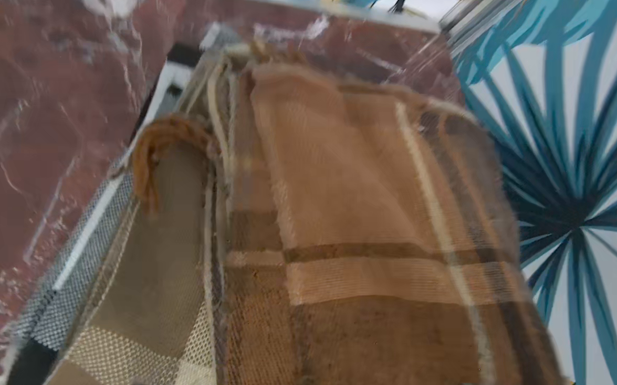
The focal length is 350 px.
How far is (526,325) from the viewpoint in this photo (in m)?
0.196

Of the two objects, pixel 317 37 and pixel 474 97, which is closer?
pixel 317 37

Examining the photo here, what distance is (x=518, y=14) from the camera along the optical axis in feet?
1.444

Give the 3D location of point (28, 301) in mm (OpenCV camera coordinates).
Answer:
(-160, 58, 197)

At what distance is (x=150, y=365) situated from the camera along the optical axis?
6.64 inches

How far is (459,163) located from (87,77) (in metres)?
0.268

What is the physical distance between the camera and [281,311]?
193 millimetres

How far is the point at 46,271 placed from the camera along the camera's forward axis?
204 millimetres

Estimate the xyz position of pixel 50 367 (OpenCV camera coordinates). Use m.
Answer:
(-0.132, 0.084, 0.175)

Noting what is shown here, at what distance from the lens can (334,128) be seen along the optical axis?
23.6 centimetres

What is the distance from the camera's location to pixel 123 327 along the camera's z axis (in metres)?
0.160

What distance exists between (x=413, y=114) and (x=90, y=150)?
0.735 feet

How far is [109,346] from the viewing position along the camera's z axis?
15.6 centimetres

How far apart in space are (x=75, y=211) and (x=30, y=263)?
3.6cm

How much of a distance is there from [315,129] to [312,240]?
0.067 meters

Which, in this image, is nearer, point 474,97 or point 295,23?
point 295,23

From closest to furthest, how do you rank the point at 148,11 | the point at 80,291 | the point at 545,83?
the point at 80,291 → the point at 148,11 → the point at 545,83

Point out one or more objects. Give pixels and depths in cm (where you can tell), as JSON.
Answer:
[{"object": "mesh mat", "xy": [68, 295]}, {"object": "brown plaid blanket", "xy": [351, 273], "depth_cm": 21.3}]
